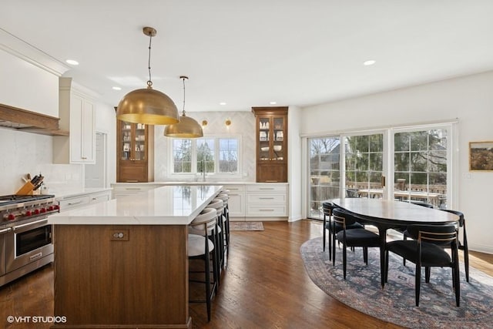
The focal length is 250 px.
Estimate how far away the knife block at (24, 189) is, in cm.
319.7
